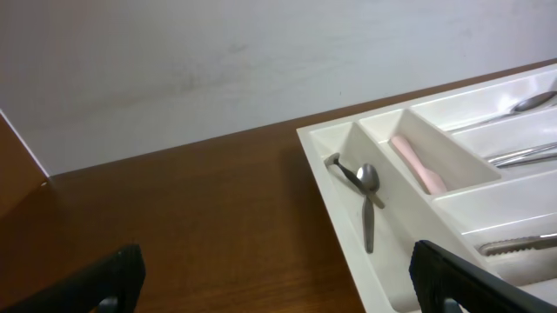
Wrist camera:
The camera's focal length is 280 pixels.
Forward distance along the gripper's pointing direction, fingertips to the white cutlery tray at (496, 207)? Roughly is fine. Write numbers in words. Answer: fifteen centimetres
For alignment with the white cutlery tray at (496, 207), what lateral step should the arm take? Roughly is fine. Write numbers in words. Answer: right by twenty-one centimetres
